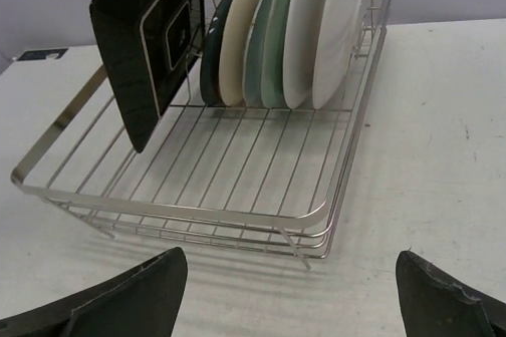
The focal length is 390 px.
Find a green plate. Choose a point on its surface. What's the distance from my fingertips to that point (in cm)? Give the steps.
Where the fingertips would meet: at (289, 260), depth ≈ 14.9 cm
Green plate: at (209, 79), depth ≈ 44.7 cm
Forward = object depth - fingertip depth = 44.7 - 14.9 = 29.8 cm
Right of the fingertips ≈ -10.5 cm
Down from the fingertips ≈ -17.3 cm
Distance = √(forward² + right² + down²) = √(29.8² + (-10.5)² + (-17.3)²) = 36.0 cm
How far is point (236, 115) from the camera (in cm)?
52.4
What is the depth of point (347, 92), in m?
0.509
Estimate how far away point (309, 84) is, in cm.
41.2
